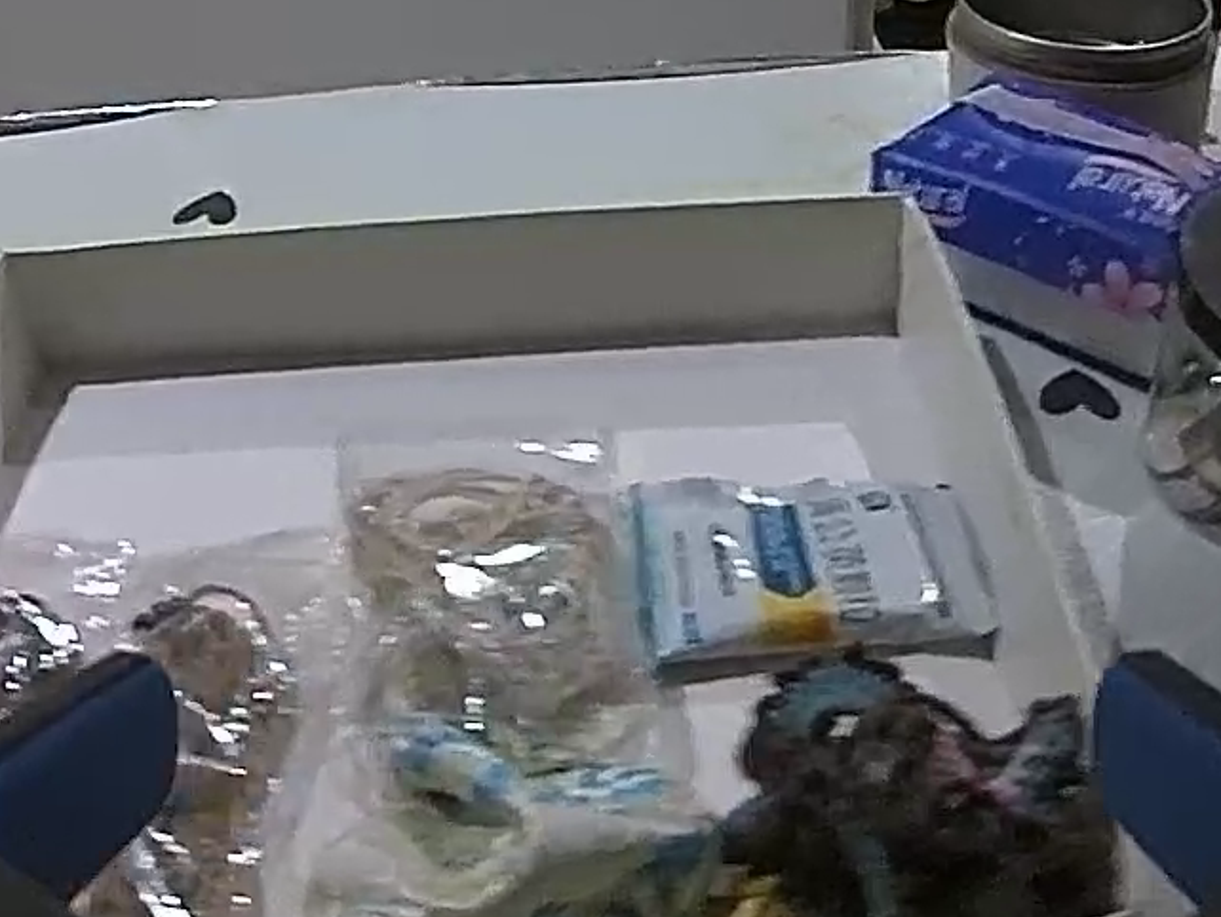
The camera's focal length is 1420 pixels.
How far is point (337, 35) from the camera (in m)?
1.299
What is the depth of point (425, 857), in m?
0.286
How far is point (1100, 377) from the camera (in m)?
0.474
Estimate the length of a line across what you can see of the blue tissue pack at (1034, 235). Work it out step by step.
Actual size ≈ 8.1 cm
Endpoints: (1004, 321), (1080, 110)
Size in pixels = √((1080 - 1004)² + (321 - 110)²) = 224 px
